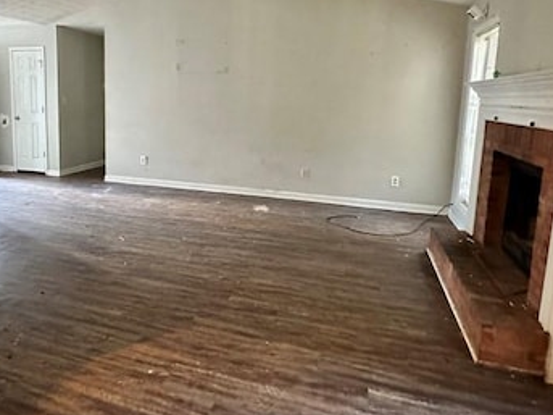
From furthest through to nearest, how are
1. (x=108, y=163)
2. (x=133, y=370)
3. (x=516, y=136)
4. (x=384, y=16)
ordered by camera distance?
(x=108, y=163)
(x=384, y=16)
(x=516, y=136)
(x=133, y=370)

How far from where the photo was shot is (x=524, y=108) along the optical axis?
2.94 m

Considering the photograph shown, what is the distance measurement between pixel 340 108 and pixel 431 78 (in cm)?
110

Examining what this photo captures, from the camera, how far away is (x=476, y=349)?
2673 mm

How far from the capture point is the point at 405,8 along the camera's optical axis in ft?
17.3

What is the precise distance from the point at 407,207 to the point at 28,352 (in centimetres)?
463

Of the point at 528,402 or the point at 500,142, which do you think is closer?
the point at 528,402

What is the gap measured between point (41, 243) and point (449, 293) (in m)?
3.45

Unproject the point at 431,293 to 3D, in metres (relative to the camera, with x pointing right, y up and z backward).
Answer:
(1.10, -0.59, -3.52)

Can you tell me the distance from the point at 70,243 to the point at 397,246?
10.3 feet

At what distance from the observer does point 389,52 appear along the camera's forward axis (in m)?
5.42

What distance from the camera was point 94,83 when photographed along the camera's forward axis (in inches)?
290

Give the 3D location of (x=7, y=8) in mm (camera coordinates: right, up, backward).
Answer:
(-3669, 2695, -5162)

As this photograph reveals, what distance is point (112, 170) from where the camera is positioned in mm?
6598

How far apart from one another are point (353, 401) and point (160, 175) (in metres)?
4.92

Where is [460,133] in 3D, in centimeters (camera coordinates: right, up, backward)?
(210, 91, -539)

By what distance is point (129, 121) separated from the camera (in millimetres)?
6346

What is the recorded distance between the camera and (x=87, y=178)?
677 cm

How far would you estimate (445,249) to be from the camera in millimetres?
3627

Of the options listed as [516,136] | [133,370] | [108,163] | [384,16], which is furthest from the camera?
[108,163]

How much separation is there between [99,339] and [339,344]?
4.59 ft

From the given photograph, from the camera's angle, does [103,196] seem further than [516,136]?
Yes

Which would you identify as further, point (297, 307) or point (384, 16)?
point (384, 16)
